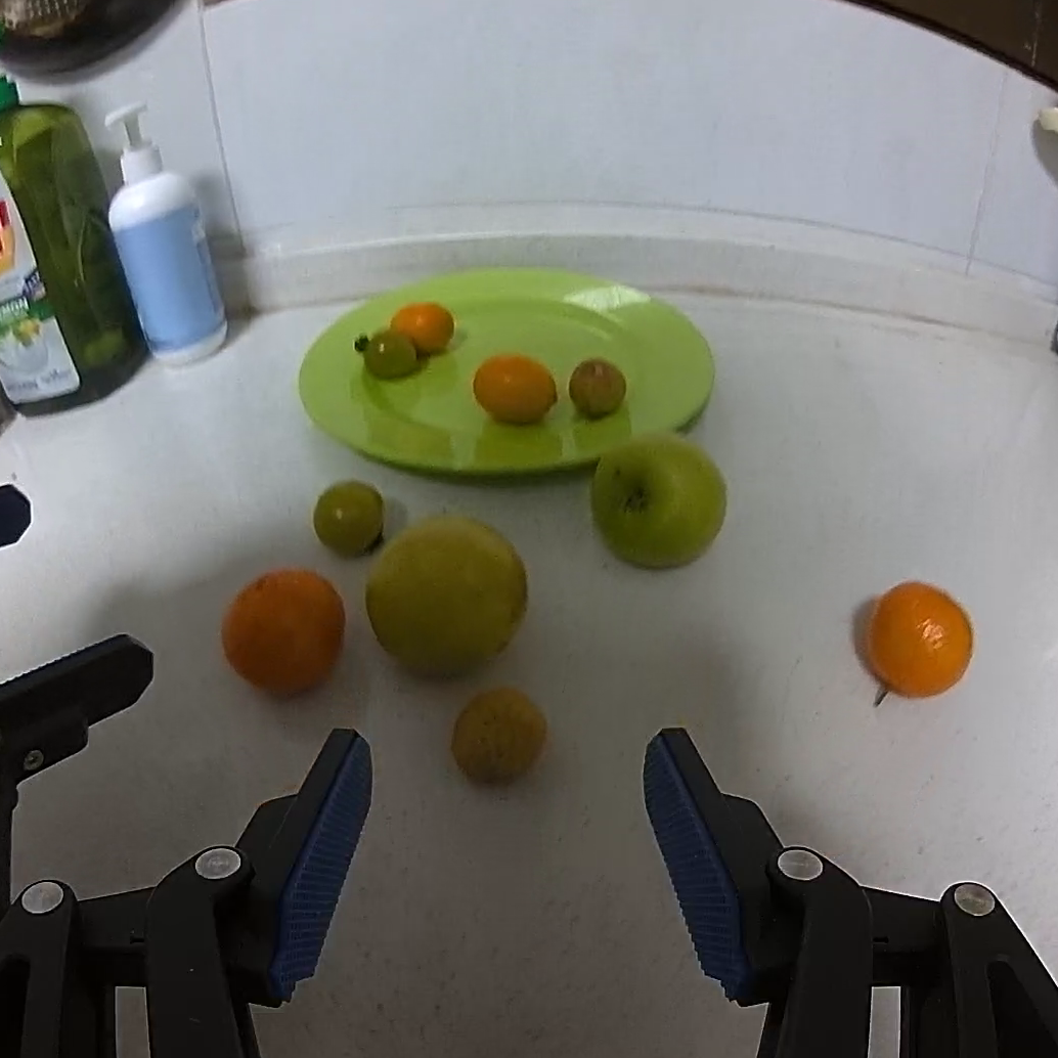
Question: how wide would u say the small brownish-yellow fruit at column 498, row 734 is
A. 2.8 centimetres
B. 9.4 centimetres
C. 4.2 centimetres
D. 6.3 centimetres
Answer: A

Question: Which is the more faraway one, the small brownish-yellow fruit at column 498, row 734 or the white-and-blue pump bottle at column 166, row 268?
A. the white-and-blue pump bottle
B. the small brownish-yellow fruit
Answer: A

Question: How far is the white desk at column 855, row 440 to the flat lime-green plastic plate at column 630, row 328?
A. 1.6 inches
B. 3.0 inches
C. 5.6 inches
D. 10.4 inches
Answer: C

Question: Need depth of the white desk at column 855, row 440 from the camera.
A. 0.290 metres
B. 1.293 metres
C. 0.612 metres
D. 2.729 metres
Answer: A

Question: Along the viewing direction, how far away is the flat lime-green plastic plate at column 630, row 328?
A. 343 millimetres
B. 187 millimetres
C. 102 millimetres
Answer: A

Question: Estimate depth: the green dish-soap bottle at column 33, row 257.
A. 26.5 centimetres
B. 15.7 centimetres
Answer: A

